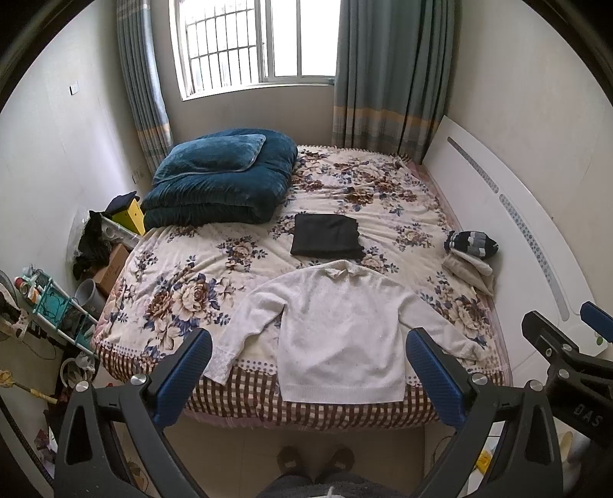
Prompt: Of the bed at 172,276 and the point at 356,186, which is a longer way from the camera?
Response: The point at 356,186

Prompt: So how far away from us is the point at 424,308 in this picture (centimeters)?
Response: 87.8cm

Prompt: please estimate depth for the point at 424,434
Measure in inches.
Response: 36.0in

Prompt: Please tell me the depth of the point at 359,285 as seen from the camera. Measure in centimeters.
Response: 96.5cm

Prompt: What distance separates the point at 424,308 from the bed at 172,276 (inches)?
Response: 44.3in

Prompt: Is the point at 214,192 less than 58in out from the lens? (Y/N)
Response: Y

